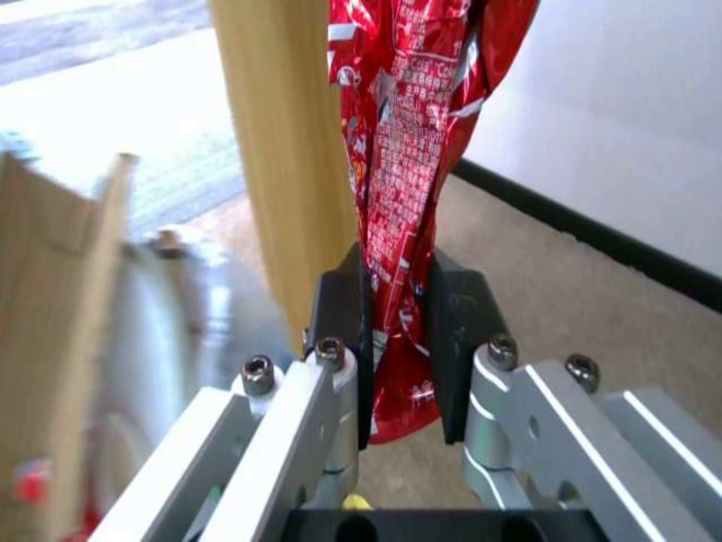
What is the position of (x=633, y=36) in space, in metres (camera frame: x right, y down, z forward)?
(0.487, -0.321, 0.644)

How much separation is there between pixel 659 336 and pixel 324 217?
0.626 m

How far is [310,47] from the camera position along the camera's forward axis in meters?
0.492

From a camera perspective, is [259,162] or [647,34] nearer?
[259,162]

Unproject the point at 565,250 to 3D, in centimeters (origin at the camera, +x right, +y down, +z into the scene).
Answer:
(46.4, -4.0, 82.5)

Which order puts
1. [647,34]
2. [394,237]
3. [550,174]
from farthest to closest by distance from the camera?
1. [550,174]
2. [647,34]
3. [394,237]

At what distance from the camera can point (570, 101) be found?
76.4 cm

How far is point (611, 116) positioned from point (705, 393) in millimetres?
406

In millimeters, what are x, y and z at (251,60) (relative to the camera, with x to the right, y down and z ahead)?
(-139, -200, 451)

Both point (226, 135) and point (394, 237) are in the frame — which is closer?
point (394, 237)

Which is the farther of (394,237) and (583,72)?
(583,72)

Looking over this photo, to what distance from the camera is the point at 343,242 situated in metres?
0.652

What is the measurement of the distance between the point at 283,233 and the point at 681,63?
70.0 cm

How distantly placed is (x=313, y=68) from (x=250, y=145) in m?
0.120

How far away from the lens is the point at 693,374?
59.9cm

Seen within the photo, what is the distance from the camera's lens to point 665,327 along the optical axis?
66.5cm

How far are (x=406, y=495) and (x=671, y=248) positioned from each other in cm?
63.8

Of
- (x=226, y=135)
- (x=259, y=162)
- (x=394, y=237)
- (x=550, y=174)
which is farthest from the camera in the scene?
(x=226, y=135)

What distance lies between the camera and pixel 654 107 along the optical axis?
65.3 cm

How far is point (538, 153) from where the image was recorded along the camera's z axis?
0.861 meters

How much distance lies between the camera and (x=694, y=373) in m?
0.599

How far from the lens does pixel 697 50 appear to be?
585 mm

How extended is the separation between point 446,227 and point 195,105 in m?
1.393
